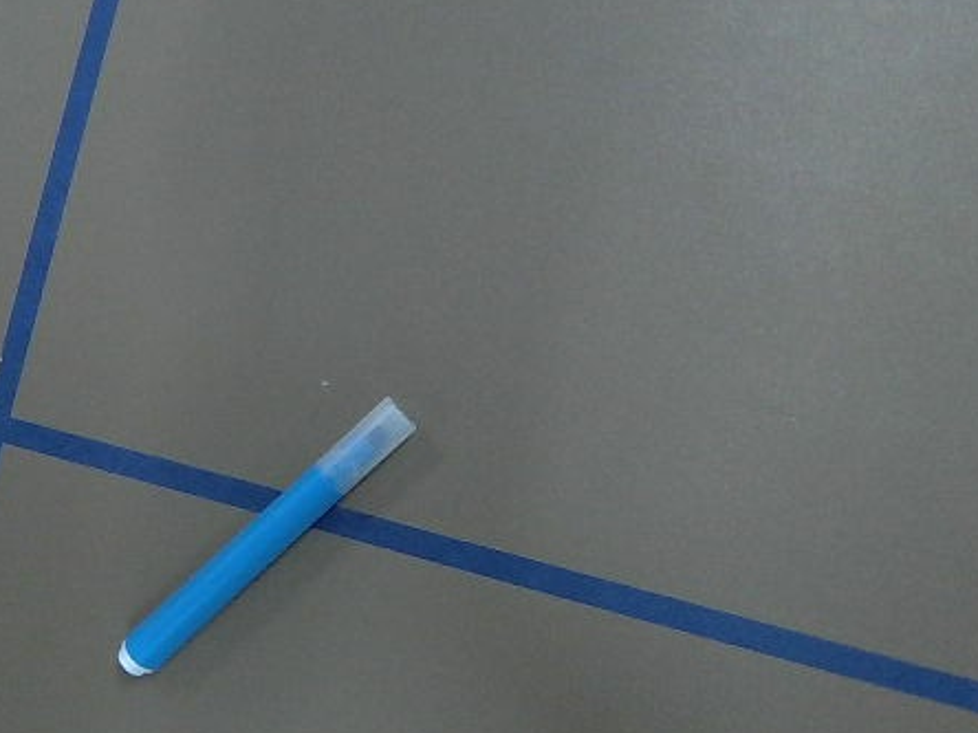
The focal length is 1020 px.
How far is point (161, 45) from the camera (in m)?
0.387
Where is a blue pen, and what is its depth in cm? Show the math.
Location: (375, 436)
Edge pixels: (124, 668), (402, 414)
Span in the image = √((402 − 124)² + (668 − 414)²) = 377 px
Physical span ≈ 13.1 cm
Distance = focal length × physical span ÷ span in the image = 1020 × 13.1 ÷ 377 = 35.4 cm
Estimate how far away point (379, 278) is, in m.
0.368
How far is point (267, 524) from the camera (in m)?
0.353
